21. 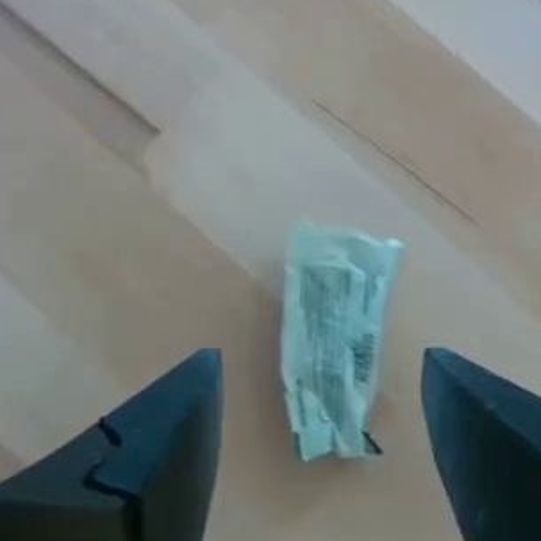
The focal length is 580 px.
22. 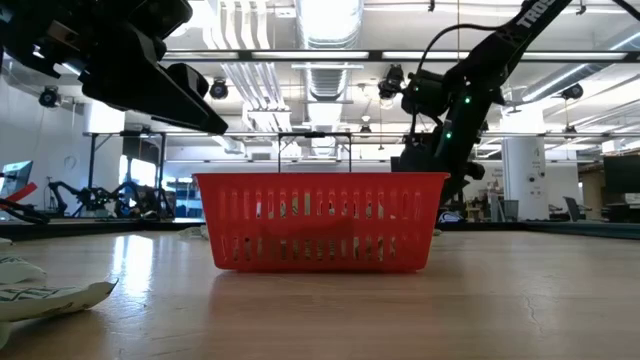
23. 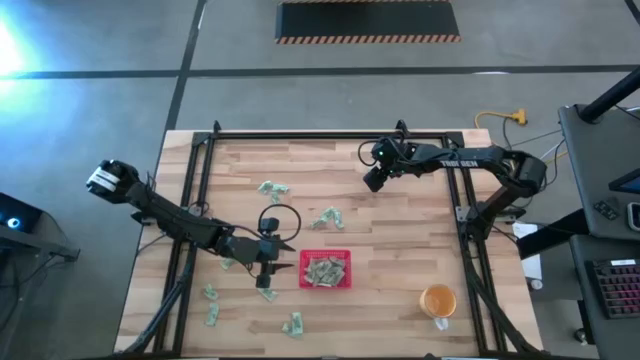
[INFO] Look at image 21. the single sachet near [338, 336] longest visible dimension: 61 mm
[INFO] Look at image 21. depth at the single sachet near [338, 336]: 149 mm
